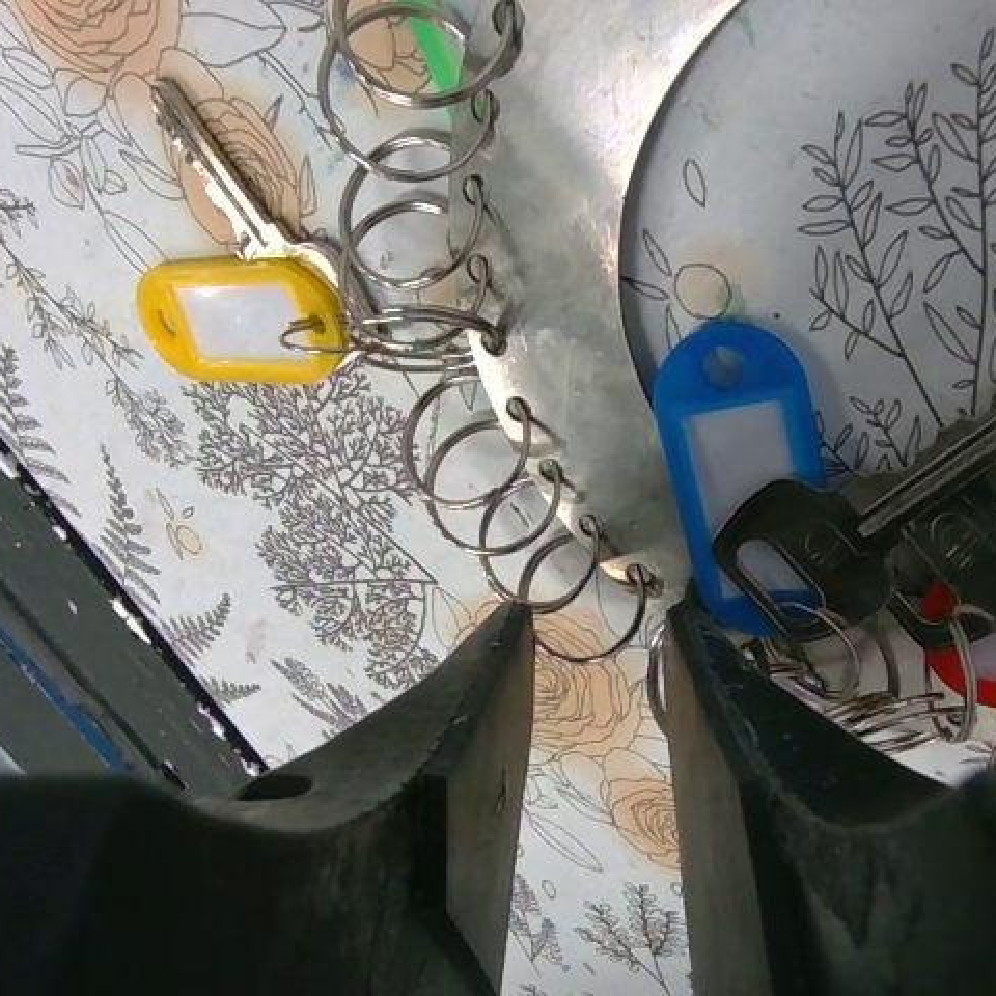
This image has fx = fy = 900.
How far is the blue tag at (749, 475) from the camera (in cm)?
13.3
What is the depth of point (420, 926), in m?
0.06
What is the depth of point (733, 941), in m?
0.07
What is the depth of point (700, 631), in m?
0.12
